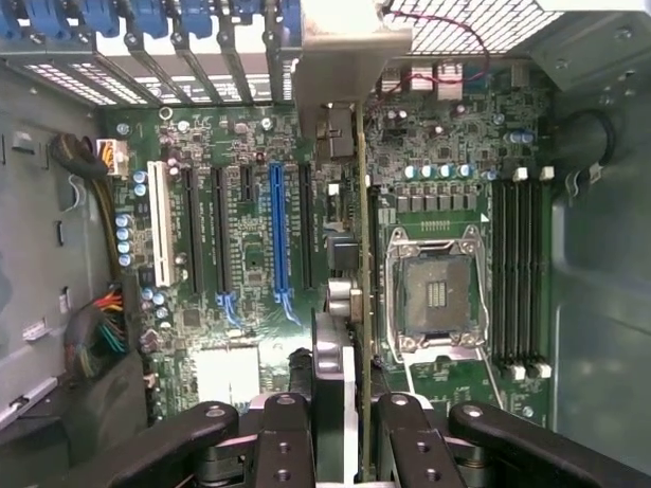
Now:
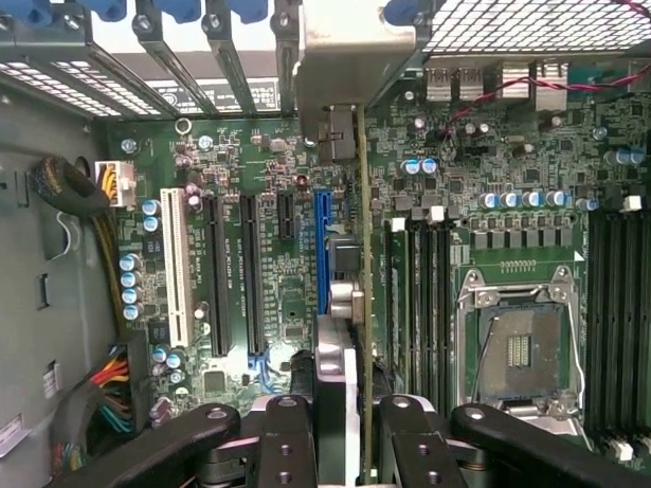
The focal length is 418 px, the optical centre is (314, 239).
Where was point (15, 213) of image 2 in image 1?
[39, 173]
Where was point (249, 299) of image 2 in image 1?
[218, 250]
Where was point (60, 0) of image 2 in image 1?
[76, 23]
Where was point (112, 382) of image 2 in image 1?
[110, 309]
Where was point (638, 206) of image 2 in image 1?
[525, 176]
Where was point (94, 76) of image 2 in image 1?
[97, 74]
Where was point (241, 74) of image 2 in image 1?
[203, 72]
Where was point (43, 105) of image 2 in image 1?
[58, 95]
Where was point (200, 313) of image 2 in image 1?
[179, 261]
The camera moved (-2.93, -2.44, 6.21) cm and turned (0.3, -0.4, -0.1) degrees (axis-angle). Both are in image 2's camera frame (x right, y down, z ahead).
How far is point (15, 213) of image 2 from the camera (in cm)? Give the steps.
Match in image 1: (39, 173)
Lens distortion: small
Without the rotation = (39, 173) rotated by (-0.3, 0.4, 0.1) degrees = (43, 175)
Shift in y = 175 - 213 = -38 px
Pixels from centre = 175 - 239 = -64 px
Depth = (focal length * move down - pixels from centre * move ahead) / shift = (418 * (-2.44) - (-64) * 6.21) / (-38) = (-1019.92 - (-397.44)) / (-38) = -622.48 / (-38) = 16.4 cm
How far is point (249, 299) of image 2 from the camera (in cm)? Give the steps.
Match in image 1: (218, 250)
Lens distortion: small
Without the rotation = (218, 250) rotated by (-0.3, 0.4, 0.1) degrees = (221, 252)
Shift in y = 252 - 299 = -47 px
Pixels from centre = 252 - 239 = 13 px
Depth = (focal length * move down - pixels from centre * move ahead) / shift = (418 * (-2.44) - 13 * 6.21) / (-47) = (-1019.92 - 80.73) / (-47) = -1100.65 / (-47) = 23.4 cm
